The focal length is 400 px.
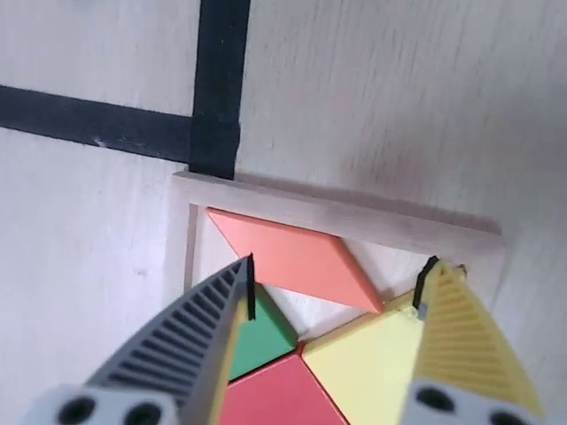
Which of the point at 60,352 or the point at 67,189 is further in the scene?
the point at 60,352

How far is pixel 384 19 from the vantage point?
5.15 inches

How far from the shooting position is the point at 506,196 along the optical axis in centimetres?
13.3

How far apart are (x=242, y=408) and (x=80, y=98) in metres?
0.148

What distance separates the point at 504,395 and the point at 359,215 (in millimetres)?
79

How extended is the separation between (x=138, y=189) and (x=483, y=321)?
135 mm

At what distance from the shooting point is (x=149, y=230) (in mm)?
174

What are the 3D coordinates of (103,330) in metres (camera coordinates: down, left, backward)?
(0.060, 0.082, -0.195)

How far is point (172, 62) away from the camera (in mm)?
153

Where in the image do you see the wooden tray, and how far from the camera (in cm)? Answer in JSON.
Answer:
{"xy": [337, 222], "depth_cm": 14.9}

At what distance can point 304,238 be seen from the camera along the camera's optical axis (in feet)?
0.483

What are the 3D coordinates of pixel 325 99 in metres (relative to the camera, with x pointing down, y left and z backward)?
(-0.038, -0.018, -0.141)

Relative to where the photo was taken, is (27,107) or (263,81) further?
(27,107)

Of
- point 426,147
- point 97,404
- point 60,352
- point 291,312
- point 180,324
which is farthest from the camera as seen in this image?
point 60,352

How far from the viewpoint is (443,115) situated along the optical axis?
133 mm

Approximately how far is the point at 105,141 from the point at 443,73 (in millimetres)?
131

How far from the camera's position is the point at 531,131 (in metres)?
0.127

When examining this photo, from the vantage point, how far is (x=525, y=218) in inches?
5.23
